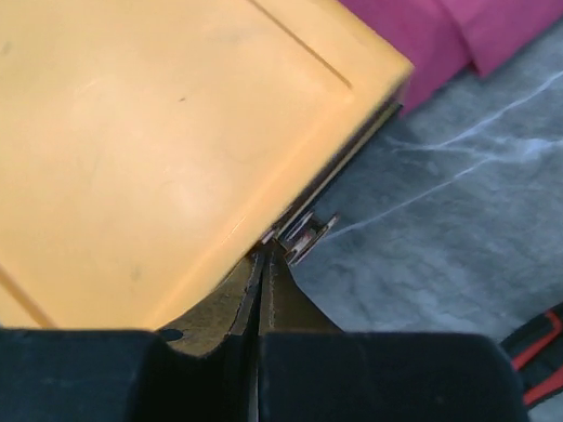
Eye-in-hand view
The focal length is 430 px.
Range to the point at (4, 154)? Report lengths in inches. No need to be exact. -> 7
depth from camera for the point at (245, 279)
Report lengths in inches. No need to be exact. -> 4
Find the distance between the point at (403, 271) and the camera. Report lengths in inches. No need to be exact. -> 11
Given 5 inches, is the point at (521, 278) nearer the camera than that? Reply YES or NO. -> NO
i need the depth for the point at (557, 405)
Report lengths in inches. No need to be exact. -> 10
